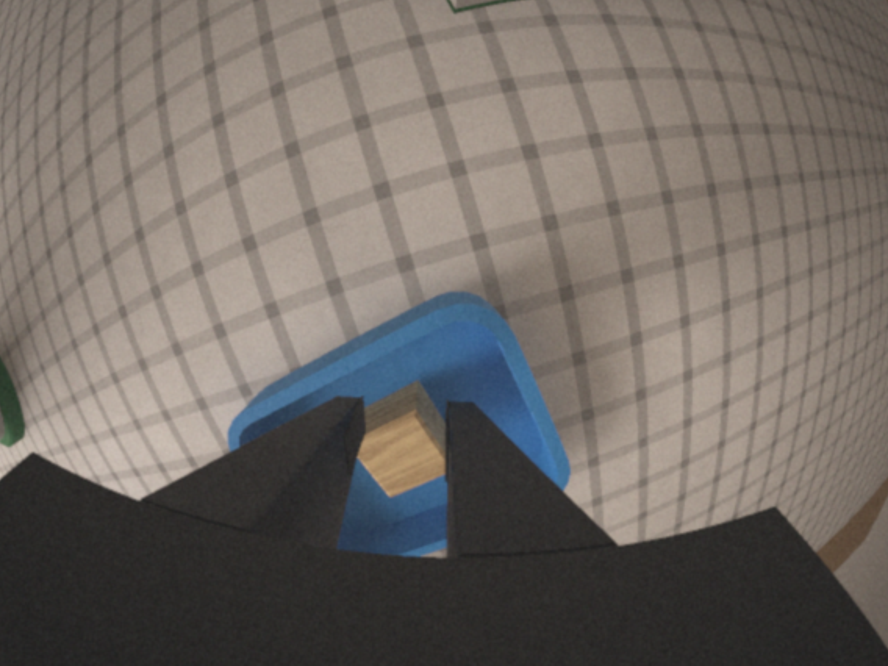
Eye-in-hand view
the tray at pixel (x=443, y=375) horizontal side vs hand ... right
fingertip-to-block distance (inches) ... 1.1
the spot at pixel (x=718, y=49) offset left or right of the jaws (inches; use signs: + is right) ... +6.2
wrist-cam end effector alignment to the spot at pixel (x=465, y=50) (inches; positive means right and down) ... [+0.8, -5.1]
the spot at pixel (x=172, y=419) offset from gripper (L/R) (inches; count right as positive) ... -5.5
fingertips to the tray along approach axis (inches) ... 2.0
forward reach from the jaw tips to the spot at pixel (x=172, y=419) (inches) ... 1.8
